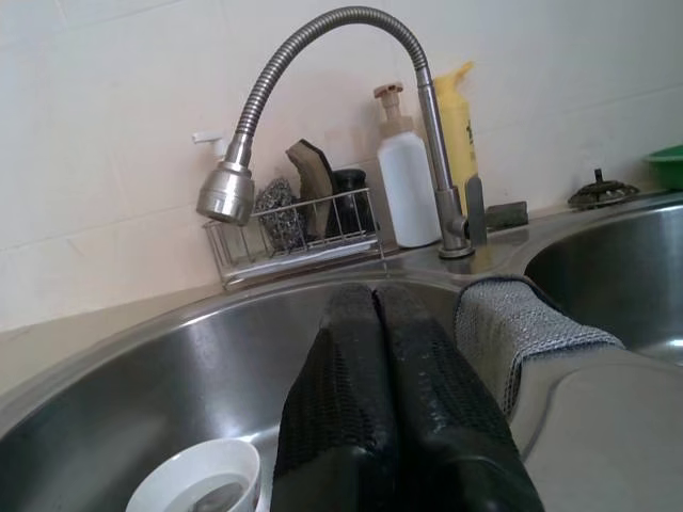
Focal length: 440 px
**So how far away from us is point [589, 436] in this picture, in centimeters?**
17.5 cm.

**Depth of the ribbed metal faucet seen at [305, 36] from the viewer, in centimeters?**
35.9 cm.

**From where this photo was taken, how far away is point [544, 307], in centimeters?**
29.7 cm.

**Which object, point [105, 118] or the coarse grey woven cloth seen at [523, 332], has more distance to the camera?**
Point [105, 118].

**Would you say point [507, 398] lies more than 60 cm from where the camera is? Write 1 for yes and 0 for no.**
0

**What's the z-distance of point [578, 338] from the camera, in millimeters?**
246 mm.

